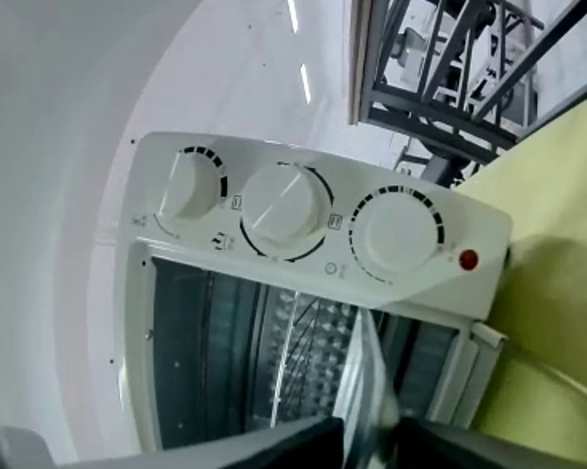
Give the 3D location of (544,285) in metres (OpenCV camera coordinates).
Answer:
(0.140, 0.020, 0.088)

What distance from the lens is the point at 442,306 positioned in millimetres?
116

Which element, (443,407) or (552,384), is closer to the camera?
(552,384)

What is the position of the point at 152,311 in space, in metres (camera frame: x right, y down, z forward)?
(-0.105, 0.049, 0.169)

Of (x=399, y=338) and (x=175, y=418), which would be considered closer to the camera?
(x=399, y=338)

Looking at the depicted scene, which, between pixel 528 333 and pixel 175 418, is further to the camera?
pixel 175 418

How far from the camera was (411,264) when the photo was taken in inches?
4.63

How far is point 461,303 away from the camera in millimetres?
114

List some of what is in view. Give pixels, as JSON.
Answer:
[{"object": "tray", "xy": [365, 372]}, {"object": "wire rack", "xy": [291, 348]}]

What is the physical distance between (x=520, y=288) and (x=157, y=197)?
237mm

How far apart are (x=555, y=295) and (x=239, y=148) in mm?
198

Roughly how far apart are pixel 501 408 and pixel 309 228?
16.0 centimetres

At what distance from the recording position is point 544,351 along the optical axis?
7.1cm

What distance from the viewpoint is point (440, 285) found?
11.7cm

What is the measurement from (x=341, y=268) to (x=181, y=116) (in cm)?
375.0

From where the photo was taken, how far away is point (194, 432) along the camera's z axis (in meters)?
0.21

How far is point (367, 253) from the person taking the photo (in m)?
0.12

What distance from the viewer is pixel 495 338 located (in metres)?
0.09
